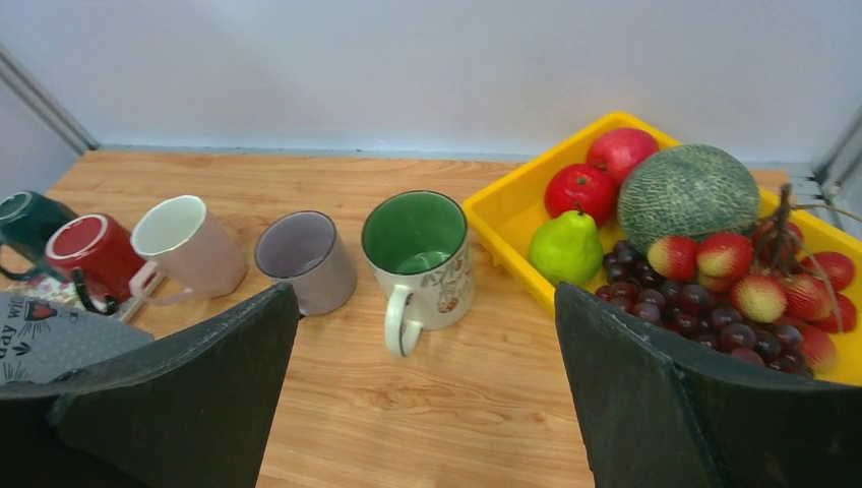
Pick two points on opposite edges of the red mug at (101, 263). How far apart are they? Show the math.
Real size ≈ 11.5 cm
Edges: (68, 223), (130, 297)
Apparent size = √((130 − 68)² + (297 − 223)²) = 97 px
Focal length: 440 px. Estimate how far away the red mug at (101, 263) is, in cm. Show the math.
Distance = focal length × real size / apparent size = 440 × 11.5 / 97 = 52.2 cm
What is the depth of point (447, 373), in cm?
43.3
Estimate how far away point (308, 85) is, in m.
0.615
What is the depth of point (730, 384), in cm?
6.4
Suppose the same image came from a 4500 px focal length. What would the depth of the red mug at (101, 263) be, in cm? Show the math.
Distance = focal length × real size / apparent size = 4500 × 11.5 / 97 = 533.5 cm
